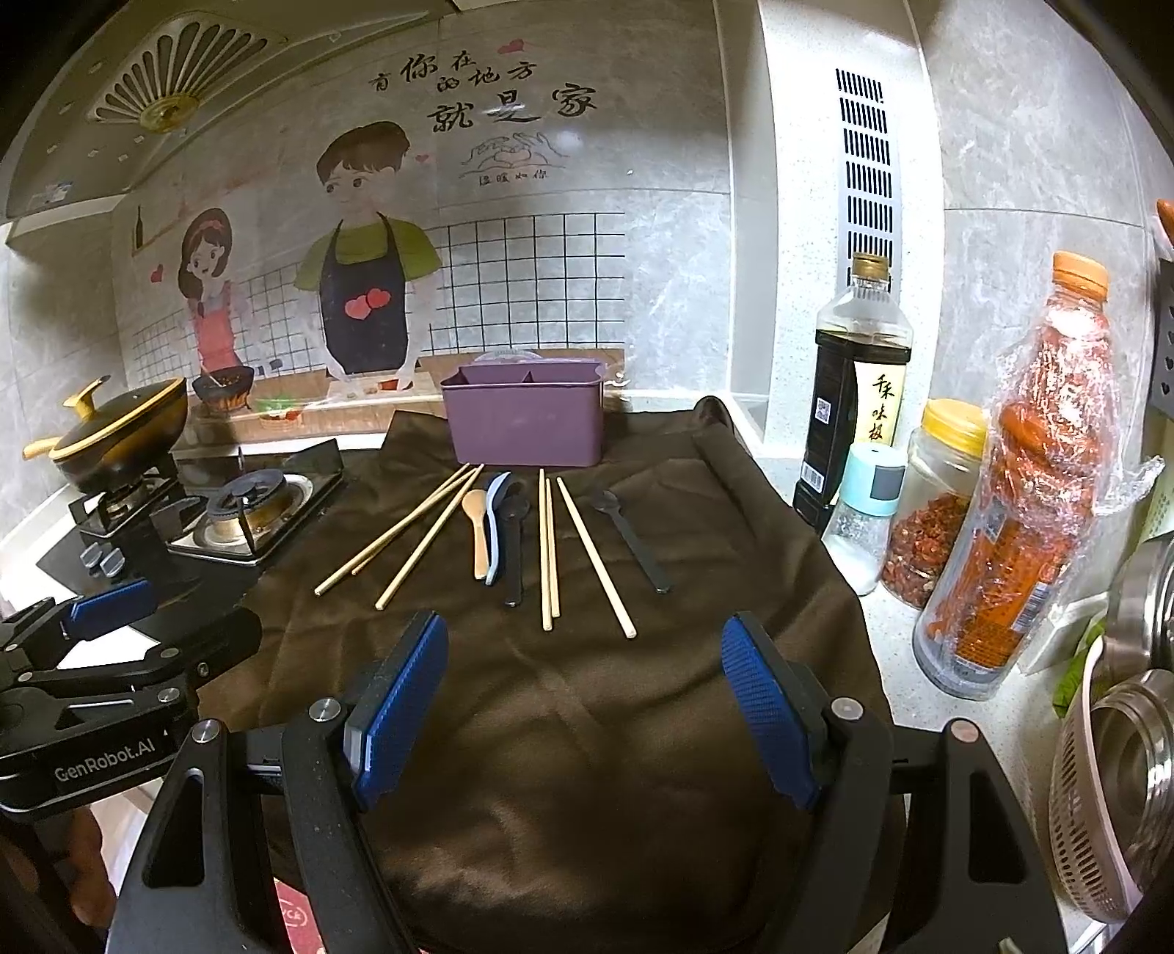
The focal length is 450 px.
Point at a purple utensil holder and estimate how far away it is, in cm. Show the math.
Location: (511, 412)
Edge pixels: (446, 413), (602, 413)
Span in pixels = 602 - 446 = 156 px
True span: about 18.3 cm
Distance from the camera = focal length * true span / span in pixels = 450 * 18.3 / 156 = 52.8 cm
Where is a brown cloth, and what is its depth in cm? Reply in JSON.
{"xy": [585, 796], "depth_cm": 19.5}
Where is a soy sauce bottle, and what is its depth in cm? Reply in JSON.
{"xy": [862, 329], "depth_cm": 30.9}
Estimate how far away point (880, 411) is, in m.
0.325
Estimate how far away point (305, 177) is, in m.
0.481
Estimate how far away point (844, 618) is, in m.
0.252
